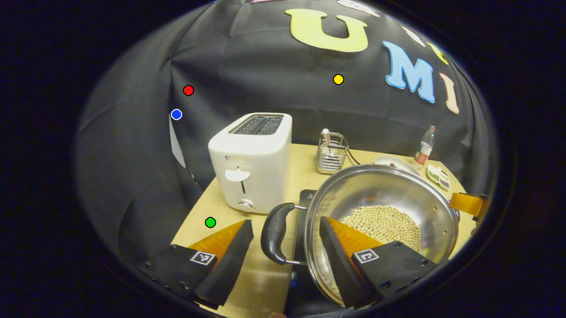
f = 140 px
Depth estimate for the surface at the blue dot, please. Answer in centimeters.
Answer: 47.5
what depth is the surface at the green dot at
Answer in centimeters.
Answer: 24.3
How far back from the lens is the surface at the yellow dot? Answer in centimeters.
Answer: 41.6
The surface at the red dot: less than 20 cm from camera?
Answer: no
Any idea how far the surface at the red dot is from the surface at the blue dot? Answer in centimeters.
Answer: 14.8
